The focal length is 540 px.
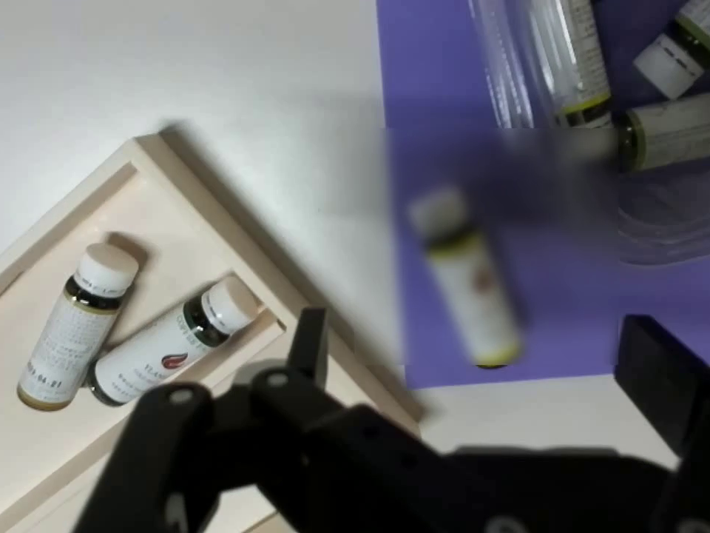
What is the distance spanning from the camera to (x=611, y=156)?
0.205 m

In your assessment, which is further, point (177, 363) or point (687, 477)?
point (177, 363)

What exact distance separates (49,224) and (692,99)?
248 mm

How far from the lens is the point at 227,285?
0.228 metres

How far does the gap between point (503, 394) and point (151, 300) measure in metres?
0.172

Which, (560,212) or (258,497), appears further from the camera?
(258,497)

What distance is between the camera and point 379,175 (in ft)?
0.757

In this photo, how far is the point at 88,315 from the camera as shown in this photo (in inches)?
9.03

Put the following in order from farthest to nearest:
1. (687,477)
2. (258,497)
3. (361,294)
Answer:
(258,497) > (361,294) > (687,477)

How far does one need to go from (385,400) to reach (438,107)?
13.2cm

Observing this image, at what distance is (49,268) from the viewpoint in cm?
24.5

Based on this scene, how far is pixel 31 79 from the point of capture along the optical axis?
0.223 metres

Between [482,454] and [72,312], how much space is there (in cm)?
19.2

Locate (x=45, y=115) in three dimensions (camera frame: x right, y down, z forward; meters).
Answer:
(-0.127, -0.062, 0.228)

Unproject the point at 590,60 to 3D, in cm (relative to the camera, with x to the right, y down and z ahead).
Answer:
(8.4, -7.4, 19.2)

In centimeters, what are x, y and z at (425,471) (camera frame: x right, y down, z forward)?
(1.1, 3.1, 8.2)

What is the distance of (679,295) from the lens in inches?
9.57

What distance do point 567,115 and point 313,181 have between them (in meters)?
0.104

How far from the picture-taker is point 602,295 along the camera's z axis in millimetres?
244

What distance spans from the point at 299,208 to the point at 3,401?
0.174m

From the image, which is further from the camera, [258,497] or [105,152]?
[258,497]

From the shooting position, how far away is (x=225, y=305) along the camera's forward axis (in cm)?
22.6

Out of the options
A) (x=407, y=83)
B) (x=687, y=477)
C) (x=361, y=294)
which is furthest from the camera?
(x=361, y=294)
